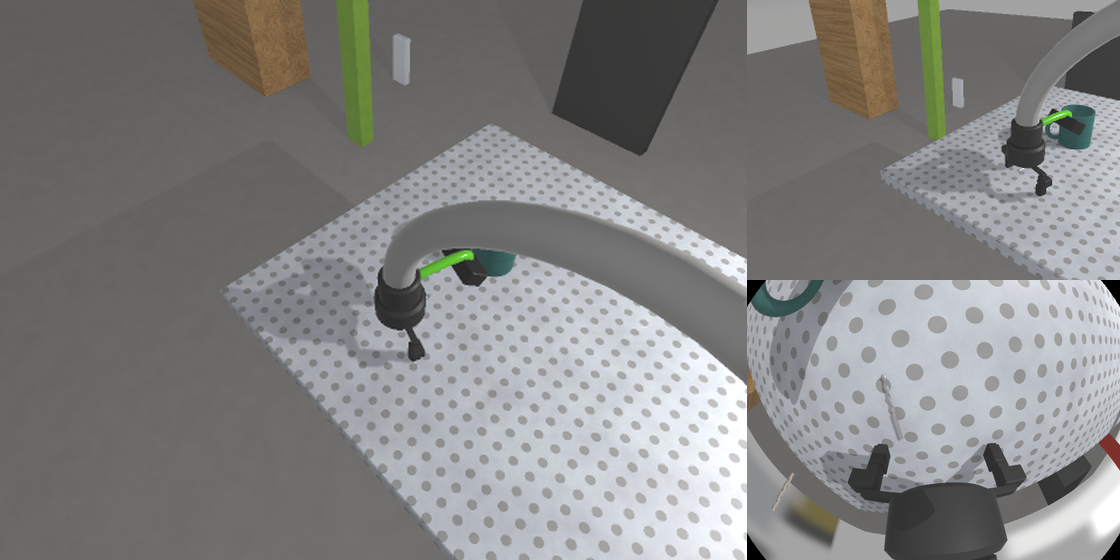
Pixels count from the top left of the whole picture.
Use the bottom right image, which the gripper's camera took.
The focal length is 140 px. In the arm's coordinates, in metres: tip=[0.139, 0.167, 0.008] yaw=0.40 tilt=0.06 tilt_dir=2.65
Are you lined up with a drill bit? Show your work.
Drill bit: at (891, 407)
Where the gripper would land: (938, 447)
Offset right in the image ≈ -0.038 m
Offset up in the image ≈ 0.042 m
Image right, in the arm's axes = (cos(yaw), sin(yaw)) = (cos(0.40), sin(0.40)) = (0.921, 0.389)
Image up, in the arm's axes = (-sin(yaw), cos(yaw)) = (-0.389, 0.921)
Move = offset right * image right + offset up * image up = -0.038 * (0.921, 0.389) + 0.042 * (-0.389, 0.921) = (-0.051, 0.024) m
New position = tip + move = (0.139, 0.167) + (-0.051, 0.024) = (0.088, 0.191) m
Distance to move = sqrt((-0.051)^2 + 0.024^2) = 0.056 m
Lined up (within 0.02 m)? 0.056 >= 0.02, so no
